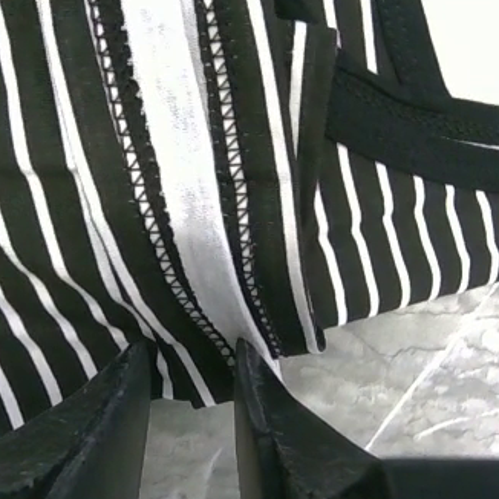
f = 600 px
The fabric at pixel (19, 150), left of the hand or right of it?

left

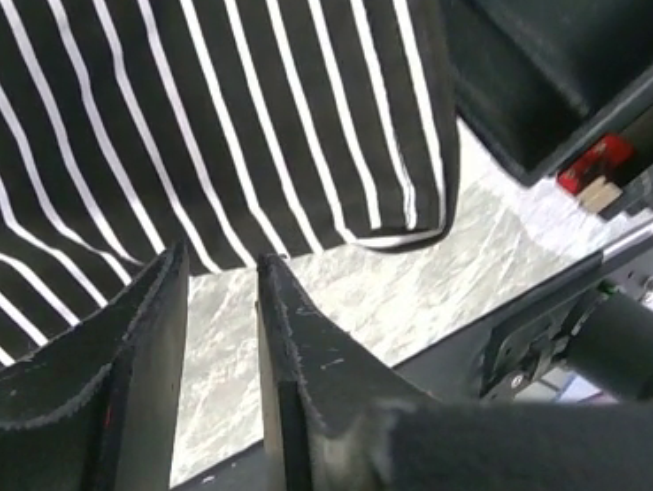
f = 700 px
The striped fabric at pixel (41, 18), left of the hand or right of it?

left

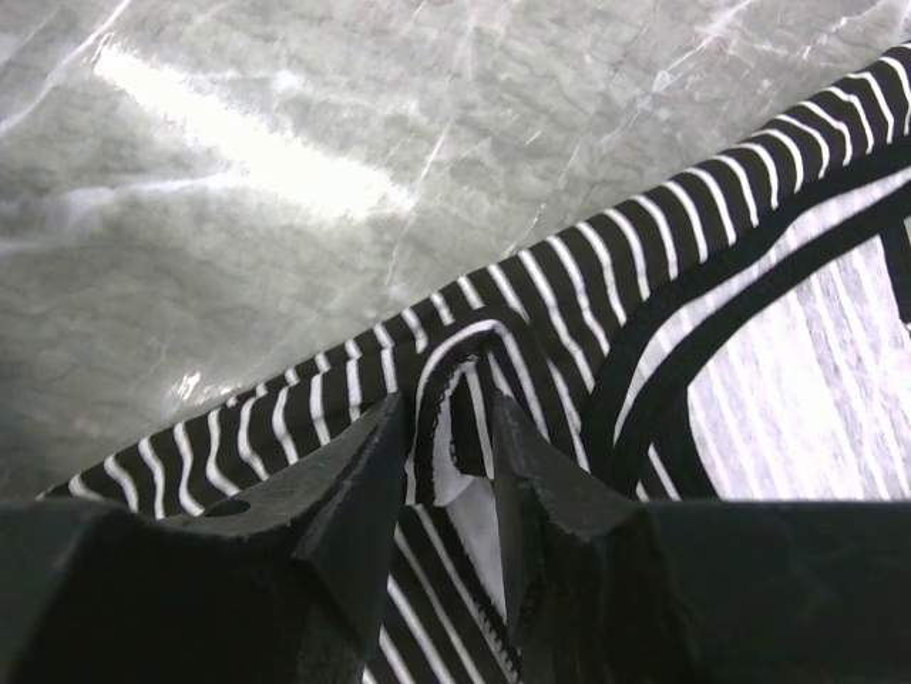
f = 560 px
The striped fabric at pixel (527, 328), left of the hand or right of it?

right

